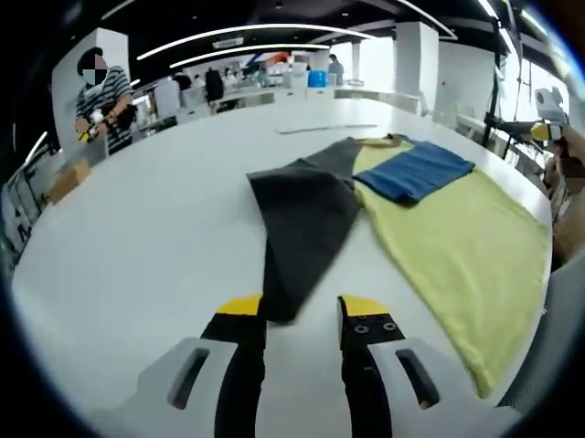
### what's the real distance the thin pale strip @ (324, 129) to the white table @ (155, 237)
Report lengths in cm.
Straight line: 43.5 cm.

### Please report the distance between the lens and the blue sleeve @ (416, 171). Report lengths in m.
Maybe 0.256 m.

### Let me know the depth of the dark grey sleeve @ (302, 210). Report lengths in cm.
The dark grey sleeve @ (302, 210) sits about 18.9 cm away.

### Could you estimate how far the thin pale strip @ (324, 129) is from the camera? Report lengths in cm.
The camera is 45.4 cm from the thin pale strip @ (324, 129).

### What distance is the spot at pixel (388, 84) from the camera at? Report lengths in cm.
Roughly 355.0 cm from the viewpoint.

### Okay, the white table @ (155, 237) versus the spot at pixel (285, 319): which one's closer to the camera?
It's the spot at pixel (285, 319).

